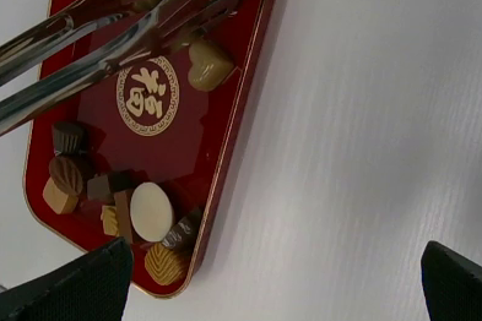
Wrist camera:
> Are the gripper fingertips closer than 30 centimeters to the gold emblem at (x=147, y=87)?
yes
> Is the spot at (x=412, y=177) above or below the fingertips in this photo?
above
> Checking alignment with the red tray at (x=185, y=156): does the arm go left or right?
left
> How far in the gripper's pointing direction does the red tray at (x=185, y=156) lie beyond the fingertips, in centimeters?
13.2 centimeters
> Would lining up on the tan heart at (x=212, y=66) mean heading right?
no
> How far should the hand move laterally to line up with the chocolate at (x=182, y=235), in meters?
left by 0.060 meters
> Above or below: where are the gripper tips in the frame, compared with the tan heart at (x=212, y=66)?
below
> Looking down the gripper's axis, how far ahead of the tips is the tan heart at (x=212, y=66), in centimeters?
15.2 centimeters
